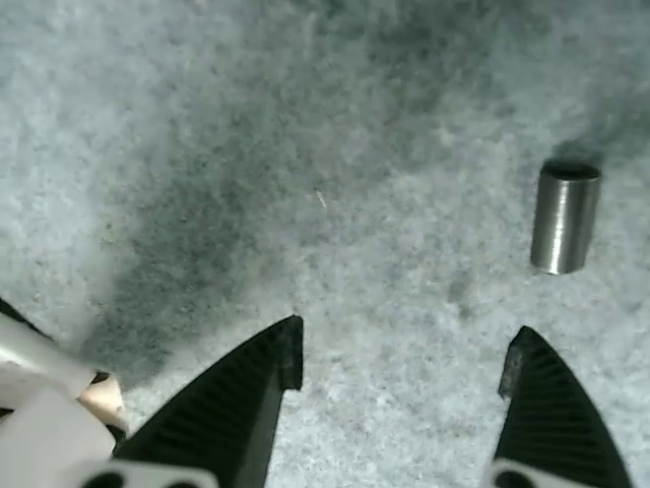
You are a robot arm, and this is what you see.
Prompt: Is the distance from the camera to the surface at [235, 438] smaller than the distance from the camera to the sleeve at [566, 218]?
A: No
B: Yes
Response: B

Prompt: Is the distance from the camera to the surface at [466, 266] smaller than the distance from the camera to the surface at [566, 28]?
A: Yes
B: No
Response: B

Prompt: From the camera, how far is the surface at [288, 196]?
A: 0.792 m
B: 0.076 m
C: 0.362 m
D: 0.165 m
Response: D

